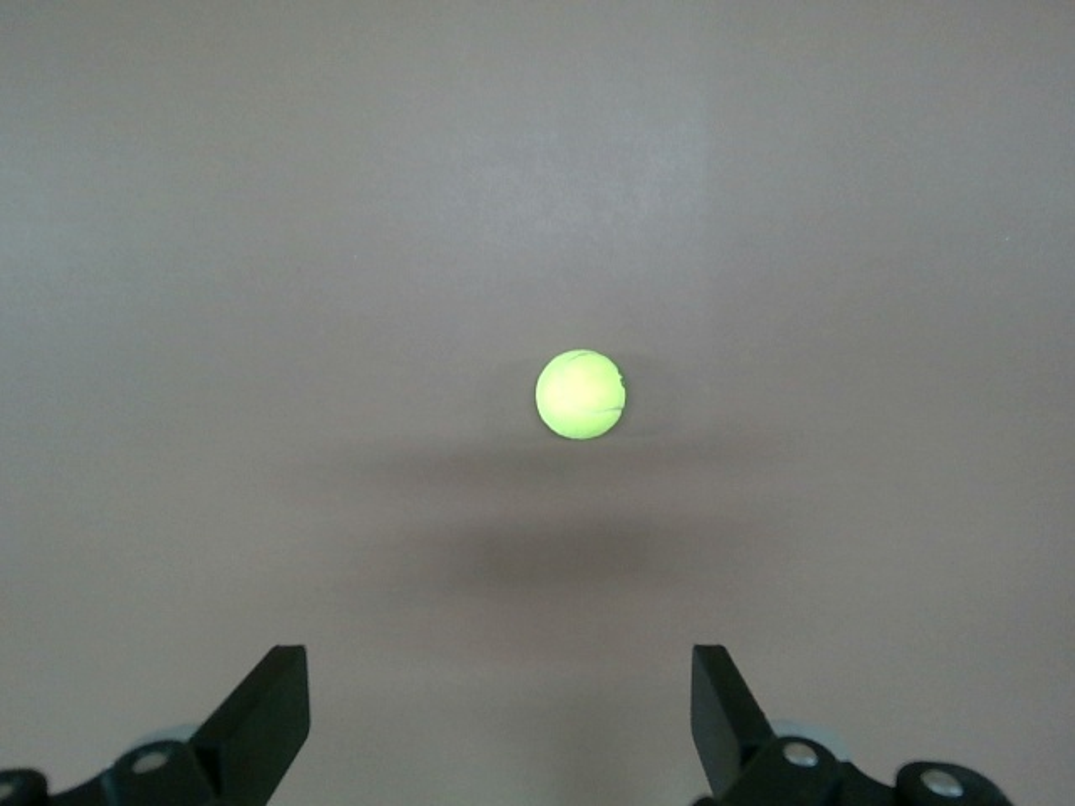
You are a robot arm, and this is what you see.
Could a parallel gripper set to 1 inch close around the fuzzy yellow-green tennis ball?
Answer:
no
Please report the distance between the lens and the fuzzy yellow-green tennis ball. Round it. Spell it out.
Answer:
nineteen inches
